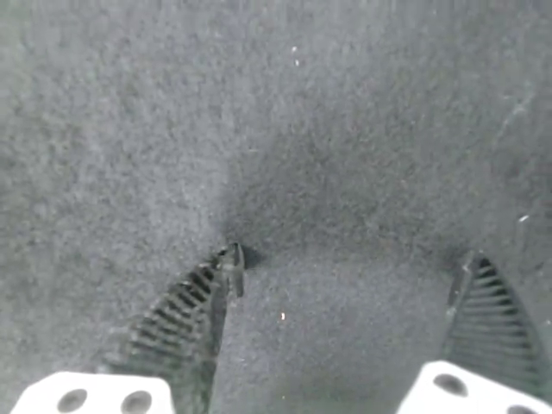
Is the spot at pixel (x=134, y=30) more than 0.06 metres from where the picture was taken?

yes

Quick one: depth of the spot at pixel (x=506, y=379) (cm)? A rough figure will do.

Somewhere near 8 centimetres.

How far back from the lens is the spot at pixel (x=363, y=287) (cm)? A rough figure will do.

Close to 13 centimetres.

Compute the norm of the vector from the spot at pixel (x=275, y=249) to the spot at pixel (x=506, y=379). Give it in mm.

Roughly 66 millimetres.

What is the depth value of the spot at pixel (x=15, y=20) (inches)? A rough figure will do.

Maybe 4 inches.

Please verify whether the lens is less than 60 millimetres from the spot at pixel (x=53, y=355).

no

